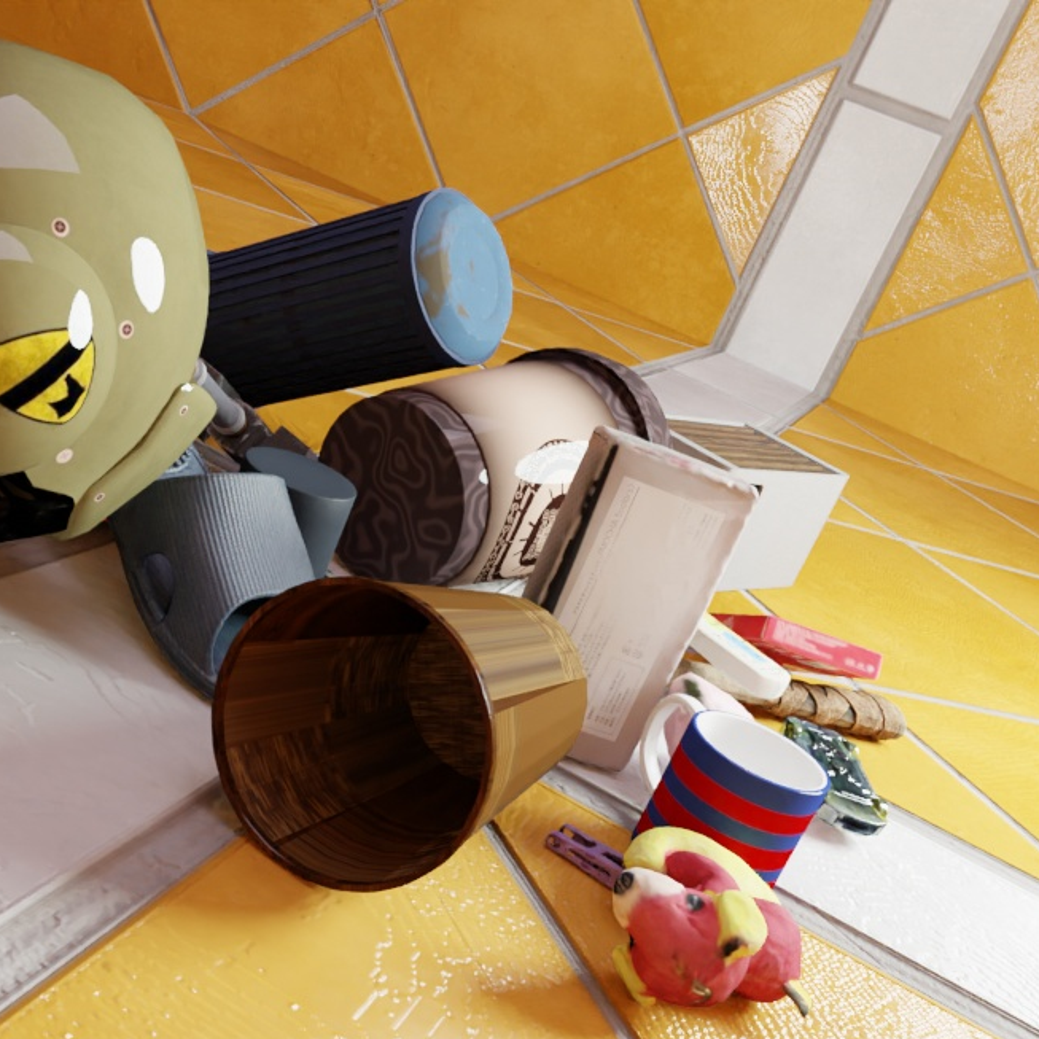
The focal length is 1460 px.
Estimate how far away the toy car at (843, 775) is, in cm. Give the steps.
Opposite edges: (802, 719), (865, 835)
Actual span ≈ 8.1 cm
Span in pixels = √((865 - 802)² + (835 - 719)²) = 132 px
Distance from the camera = focal length × actual span / span in pixels = 1460 × 8.1 / 132 = 89.6 cm
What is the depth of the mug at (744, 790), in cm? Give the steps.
Opposite edges: (639, 754), (814, 819)
Actual span ≈ 9.7 cm
Span in pixels = √((814 - 639)² + (819 - 754)²) = 187 px
Distance from the camera = focal length × actual span / span in pixels = 1460 × 9.7 / 187 = 75.7 cm
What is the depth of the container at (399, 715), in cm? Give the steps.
Opposite edges: (211, 722), (584, 722)
Actual span ≈ 17.3 cm
Span in pixels = 584 - 211 = 373 px
Distance from the camera = focal length × actual span / span in pixels = 1460 × 17.3 / 373 = 67.7 cm
